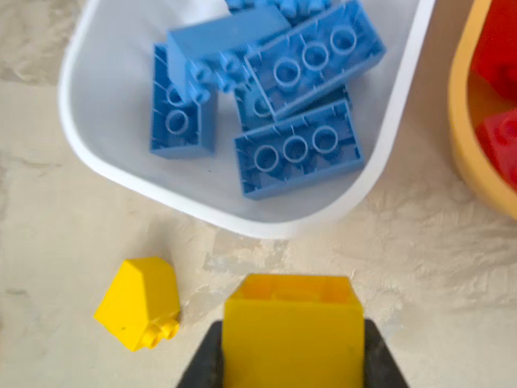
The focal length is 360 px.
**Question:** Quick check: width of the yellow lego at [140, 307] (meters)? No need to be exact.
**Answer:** About 0.04 meters across.

